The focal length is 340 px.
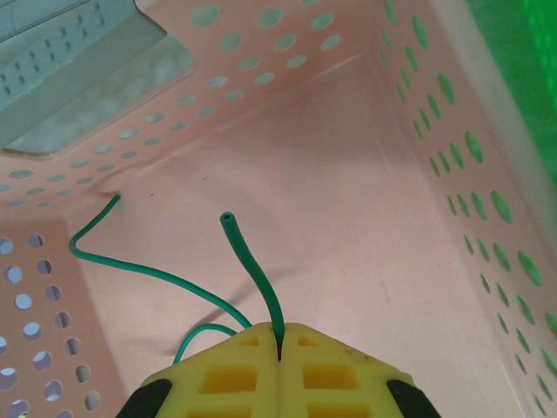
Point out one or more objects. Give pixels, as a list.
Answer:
- green cable [252, 261]

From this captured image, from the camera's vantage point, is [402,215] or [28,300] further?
[28,300]

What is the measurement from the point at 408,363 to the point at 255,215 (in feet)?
0.313

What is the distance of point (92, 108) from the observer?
11.7 centimetres

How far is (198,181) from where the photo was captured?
0.570ft

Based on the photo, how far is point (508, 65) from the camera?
0.065 metres

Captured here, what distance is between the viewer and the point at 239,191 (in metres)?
0.167

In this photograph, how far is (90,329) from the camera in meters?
0.191

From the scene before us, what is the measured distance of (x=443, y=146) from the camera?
0.104 meters

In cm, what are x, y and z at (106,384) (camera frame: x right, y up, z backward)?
(-9.5, -9.5, -18.7)

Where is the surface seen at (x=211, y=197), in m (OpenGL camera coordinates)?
(-0.033, 0.008, -0.172)

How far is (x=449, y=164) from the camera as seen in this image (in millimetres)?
107

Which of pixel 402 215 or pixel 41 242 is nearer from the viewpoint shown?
pixel 402 215

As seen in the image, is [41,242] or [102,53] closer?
[102,53]

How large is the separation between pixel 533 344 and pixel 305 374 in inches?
3.05

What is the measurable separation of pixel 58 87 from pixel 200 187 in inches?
3.15

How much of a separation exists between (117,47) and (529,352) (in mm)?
155

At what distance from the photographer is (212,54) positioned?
11.3 cm
